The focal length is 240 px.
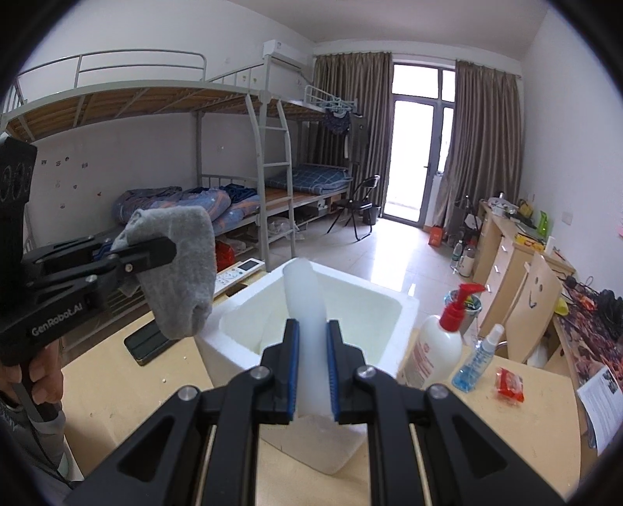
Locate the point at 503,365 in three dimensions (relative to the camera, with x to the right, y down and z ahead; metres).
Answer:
(0.376, 0.197, 0.324)

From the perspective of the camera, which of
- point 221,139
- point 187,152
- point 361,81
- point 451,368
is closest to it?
point 451,368

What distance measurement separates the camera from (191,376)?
0.31 m

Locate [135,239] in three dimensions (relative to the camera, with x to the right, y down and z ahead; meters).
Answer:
(-0.112, -0.016, 0.121)

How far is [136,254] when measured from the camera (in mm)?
120

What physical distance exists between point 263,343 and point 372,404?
232 mm

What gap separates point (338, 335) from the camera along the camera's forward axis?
107 mm

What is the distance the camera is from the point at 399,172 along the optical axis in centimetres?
329.3

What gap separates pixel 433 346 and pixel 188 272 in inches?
10.11

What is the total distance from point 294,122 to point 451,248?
299.4 centimetres

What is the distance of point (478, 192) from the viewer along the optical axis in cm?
255.7

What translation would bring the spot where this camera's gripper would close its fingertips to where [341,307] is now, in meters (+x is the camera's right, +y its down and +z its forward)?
(0.036, 0.016, 0.163)

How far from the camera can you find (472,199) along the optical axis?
8.682 ft

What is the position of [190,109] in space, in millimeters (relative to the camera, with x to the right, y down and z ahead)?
(-1205, -1541, 1763)

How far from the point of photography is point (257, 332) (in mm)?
264

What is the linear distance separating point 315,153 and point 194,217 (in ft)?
12.98

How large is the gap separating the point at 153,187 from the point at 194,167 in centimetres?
52.8

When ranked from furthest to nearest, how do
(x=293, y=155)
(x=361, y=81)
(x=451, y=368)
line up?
(x=293, y=155) → (x=361, y=81) → (x=451, y=368)

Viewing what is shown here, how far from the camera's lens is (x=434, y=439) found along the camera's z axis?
0.05m

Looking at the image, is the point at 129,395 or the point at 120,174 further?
the point at 120,174

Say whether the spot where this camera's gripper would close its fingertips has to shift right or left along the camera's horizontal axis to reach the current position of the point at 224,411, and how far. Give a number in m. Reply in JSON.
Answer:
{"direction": "left", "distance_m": 0.028}

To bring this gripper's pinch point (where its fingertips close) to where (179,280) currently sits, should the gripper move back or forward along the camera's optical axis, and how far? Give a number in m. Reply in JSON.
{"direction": "forward", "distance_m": 0.030}

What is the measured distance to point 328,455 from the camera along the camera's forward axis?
162 mm

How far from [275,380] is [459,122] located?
11.899 ft

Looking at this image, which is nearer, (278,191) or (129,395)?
(129,395)

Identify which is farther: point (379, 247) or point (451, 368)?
point (379, 247)

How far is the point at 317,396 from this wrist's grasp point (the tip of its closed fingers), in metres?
0.04
